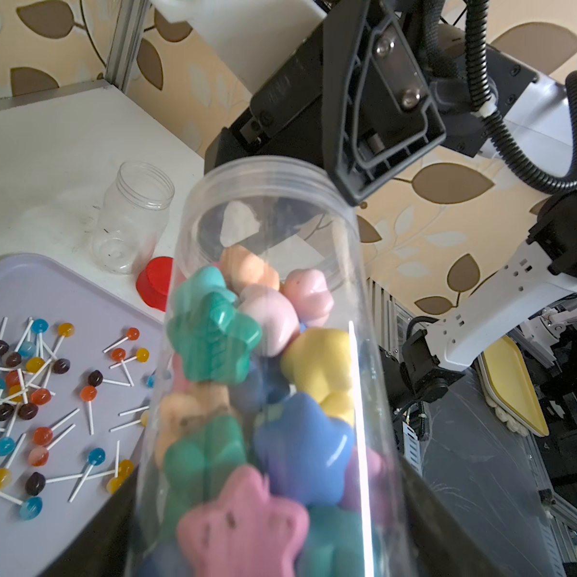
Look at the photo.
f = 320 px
Taking the camera as the origin, where is the jar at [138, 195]? Express it as x, y, z in m along x right, y down, z forward. Answer: (-0.152, -0.095, 0.354)
